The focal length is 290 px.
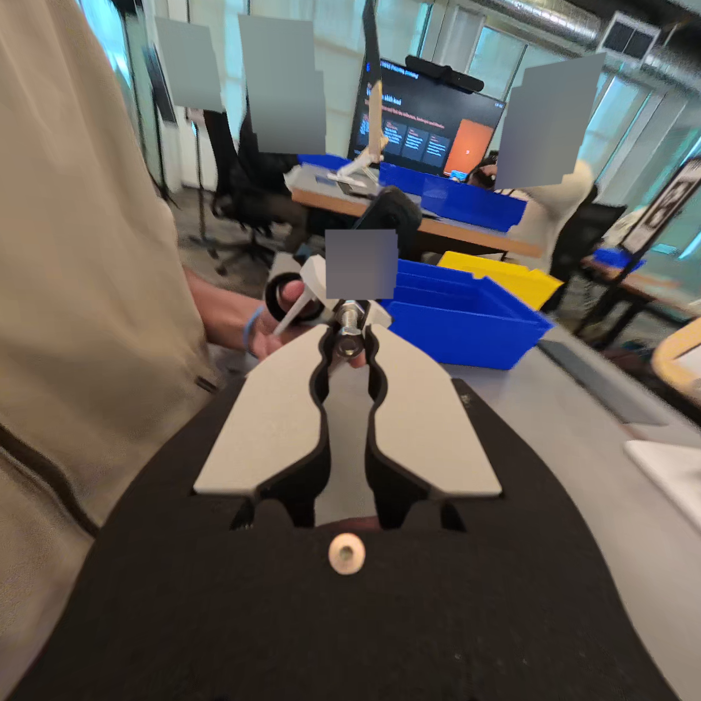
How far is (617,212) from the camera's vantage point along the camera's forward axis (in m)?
1.28

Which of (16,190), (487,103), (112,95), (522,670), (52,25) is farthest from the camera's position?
(487,103)

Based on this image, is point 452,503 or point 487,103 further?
point 487,103

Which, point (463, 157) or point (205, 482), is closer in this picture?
point (205, 482)

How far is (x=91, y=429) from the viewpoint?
0.21m

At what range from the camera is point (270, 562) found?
4.8 centimetres

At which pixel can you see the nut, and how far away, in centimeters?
[349,346], 13.3 centimeters

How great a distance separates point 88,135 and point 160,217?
0.288 feet

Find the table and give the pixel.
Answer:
(493, 398)

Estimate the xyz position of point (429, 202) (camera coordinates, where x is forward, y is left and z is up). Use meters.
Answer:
(0.992, -0.265, 0.499)

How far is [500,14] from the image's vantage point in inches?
134.19

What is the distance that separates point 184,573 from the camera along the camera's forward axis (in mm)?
47

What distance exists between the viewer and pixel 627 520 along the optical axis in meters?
0.32

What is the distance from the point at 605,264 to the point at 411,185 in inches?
79.28

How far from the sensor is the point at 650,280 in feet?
7.81

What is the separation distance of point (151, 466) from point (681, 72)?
262.65 inches

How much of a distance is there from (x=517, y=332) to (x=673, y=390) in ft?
7.53

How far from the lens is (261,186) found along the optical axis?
1.99 metres

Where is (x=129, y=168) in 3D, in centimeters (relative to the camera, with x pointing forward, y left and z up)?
(24.8, 18.7, 15.3)
